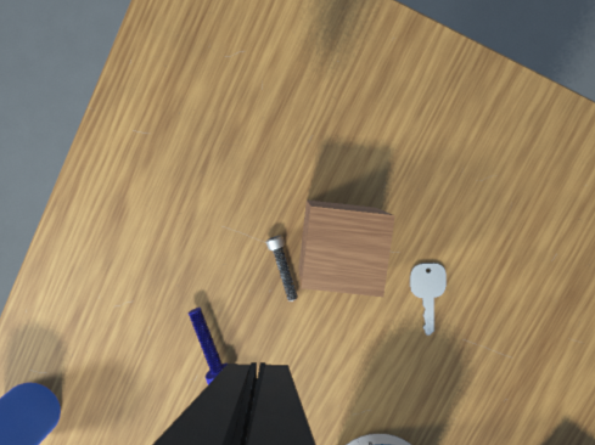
- How far does the camera sit from the bolt near (282, 265)? Round it. Tell me briefly.
- Depth: 26 cm.
- Quick one: depth of the cube near (344, 248)? Round it. Tell me briefly.
- Roughly 22 cm from the viewpoint.
- Estimate depth: point (180, 258). Round it. Tell me briefly.
- Maybe 27 cm.
- In this picture, how far from the camera is the key near (427, 288)? Round it. Tell me briefly.
- Around 27 cm.
- How far is point (520, 111) from me, looking through this camera? Round it. Answer in a sentence.
- Its depth is about 26 cm.
- What's the range from the camera to point (455, 227)? Round it. Answer in a sentence.
- That's 27 cm.
- Find the depth of point (279, 232). Round it. Answer in a sentence.
- The camera is 27 cm from point (279, 232).
- Depth of point (179, 207) from the viewer? Round it. Tell me briefly.
- Roughly 27 cm from the viewpoint.
